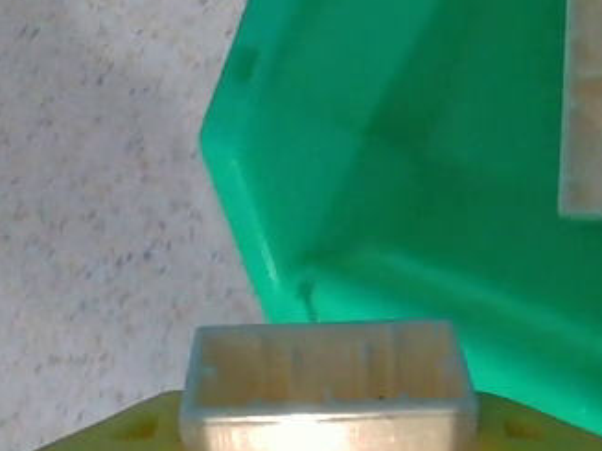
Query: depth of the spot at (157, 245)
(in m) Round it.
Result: roughly 0.24m
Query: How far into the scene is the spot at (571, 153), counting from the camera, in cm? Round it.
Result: roughly 15cm
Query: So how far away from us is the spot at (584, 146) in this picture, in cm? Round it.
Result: roughly 15cm
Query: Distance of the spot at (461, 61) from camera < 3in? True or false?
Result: false
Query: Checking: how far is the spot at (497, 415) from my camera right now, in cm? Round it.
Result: roughly 8cm
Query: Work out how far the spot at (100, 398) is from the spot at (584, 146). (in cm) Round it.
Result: roughly 18cm
